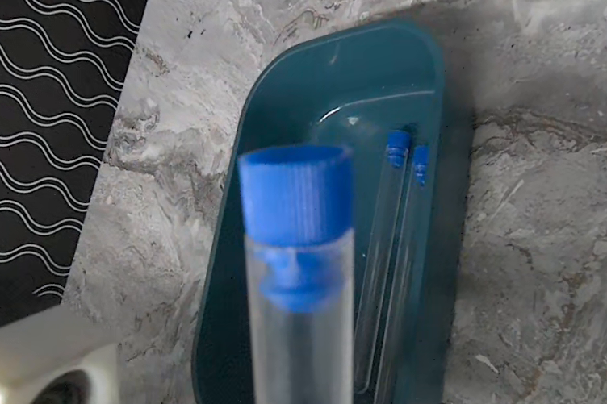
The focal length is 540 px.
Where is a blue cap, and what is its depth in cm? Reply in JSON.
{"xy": [295, 181], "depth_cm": 7.3}
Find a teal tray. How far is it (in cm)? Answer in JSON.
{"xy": [360, 83], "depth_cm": 38.5}
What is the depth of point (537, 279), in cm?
29.3
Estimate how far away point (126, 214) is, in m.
0.591
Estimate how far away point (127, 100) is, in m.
0.659
